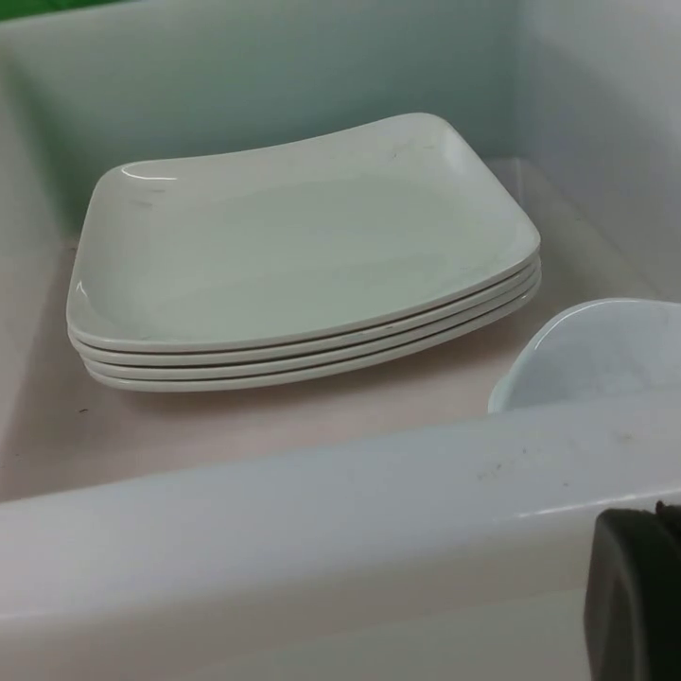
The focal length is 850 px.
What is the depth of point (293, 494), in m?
0.130
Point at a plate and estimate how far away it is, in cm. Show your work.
Location: (296, 242)
Edges: (72, 278), (511, 199)
Apparent size = √((511 − 72)² + (278 − 199)²) = 446 px
Real size ≈ 23.1 cm
Depth = focal length × real size ÷ apparent size = 850 × 23.1 ÷ 446 = 44.0 cm
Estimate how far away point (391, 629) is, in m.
0.130
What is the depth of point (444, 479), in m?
0.128
